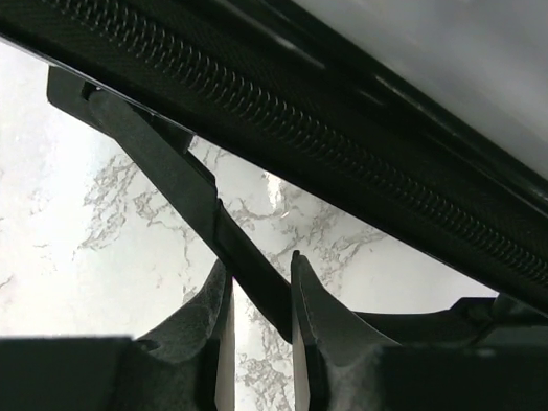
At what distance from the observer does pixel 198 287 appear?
229 millimetres

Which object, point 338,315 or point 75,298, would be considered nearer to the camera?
point 338,315

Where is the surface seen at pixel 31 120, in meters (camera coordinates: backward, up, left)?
(-0.200, 0.042, 0.120)

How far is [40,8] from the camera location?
0.077 m

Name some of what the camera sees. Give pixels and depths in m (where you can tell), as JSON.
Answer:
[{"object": "black strip", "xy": [170, 165], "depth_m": 0.117}, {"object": "zipper", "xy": [333, 134]}]

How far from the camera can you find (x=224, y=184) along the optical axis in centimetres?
21.8

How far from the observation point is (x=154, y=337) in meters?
0.081

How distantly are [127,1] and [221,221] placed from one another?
63 mm

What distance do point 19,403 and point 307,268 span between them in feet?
0.355

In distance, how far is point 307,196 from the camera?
22.6 cm

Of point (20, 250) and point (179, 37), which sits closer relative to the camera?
point (179, 37)

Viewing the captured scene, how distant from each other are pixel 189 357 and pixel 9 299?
20.2cm

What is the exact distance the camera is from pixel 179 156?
0.380ft

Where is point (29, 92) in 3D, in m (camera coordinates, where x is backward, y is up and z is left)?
(-0.197, 0.055, 0.120)

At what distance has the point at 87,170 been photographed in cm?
20.9

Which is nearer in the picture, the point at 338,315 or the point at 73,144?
the point at 338,315

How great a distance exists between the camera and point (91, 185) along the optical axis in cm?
21.1

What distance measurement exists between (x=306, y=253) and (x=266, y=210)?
0.113ft
